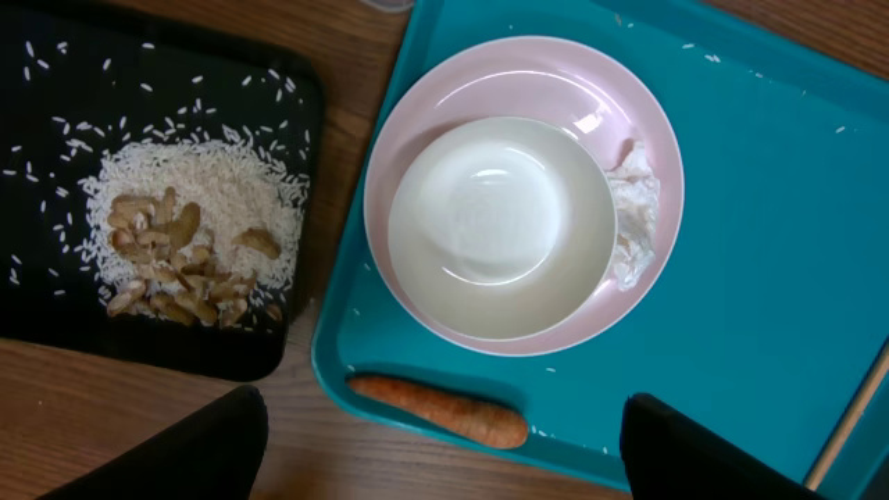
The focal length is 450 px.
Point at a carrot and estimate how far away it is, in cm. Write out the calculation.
Location: (486, 422)
Endpoints: (350, 378), (527, 437)
Apparent span = √((527 − 350)² + (437 − 378)²) = 187 px
True span ≈ 12.3 cm
Depth = focal length × true span ÷ apparent span = 450 × 12.3 ÷ 187 = 29.6 cm
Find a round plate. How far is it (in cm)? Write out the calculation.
Location: (542, 78)
Endpoints: (364, 195), (682, 195)
Apparent span = 682 − 364 = 318 px
True span ≈ 18.6 cm
Depth = focal length × true span ÷ apparent span = 450 × 18.6 ÷ 318 = 26.3 cm
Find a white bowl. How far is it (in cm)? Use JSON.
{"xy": [504, 214], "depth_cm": 27.8}
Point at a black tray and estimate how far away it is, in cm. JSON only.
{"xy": [78, 92], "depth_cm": 25.7}
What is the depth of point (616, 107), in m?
0.259
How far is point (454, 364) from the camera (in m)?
0.308
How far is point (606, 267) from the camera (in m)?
0.241
